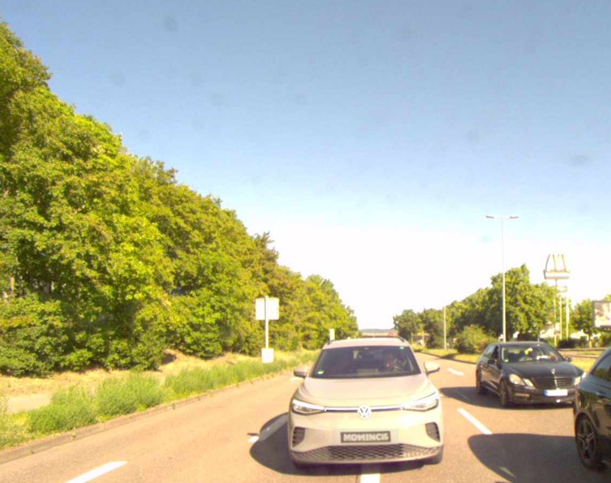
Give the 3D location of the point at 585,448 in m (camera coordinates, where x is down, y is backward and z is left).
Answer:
(2.29, -4.84, -3.19)

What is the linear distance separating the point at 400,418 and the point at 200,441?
4924 millimetres

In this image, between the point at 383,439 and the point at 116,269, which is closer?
the point at 383,439

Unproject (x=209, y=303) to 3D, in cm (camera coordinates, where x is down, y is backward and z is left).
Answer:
(368, -2984, 538)

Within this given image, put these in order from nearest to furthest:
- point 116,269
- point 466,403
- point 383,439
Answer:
point 383,439, point 466,403, point 116,269

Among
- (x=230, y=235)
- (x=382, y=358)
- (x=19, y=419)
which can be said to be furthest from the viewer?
(x=230, y=235)

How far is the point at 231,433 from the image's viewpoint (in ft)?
30.9

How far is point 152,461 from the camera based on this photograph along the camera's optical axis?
7.35 m

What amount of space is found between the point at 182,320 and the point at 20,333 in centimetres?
757

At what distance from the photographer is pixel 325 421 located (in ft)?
16.8

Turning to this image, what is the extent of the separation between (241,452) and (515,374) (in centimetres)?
614

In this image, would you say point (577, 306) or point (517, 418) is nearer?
point (517, 418)

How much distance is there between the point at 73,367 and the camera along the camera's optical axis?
696 inches

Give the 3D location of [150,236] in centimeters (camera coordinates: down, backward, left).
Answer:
(-5, -1851, 517)

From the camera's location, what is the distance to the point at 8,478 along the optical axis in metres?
6.93

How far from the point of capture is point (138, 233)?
18.7 metres

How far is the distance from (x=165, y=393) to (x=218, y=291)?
51.7 feet

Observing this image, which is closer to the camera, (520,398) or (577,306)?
(520,398)

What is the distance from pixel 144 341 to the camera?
822 inches

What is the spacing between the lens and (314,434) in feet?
17.0

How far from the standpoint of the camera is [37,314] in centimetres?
1595

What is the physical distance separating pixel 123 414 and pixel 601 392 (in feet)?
30.4

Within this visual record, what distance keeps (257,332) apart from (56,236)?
993 inches
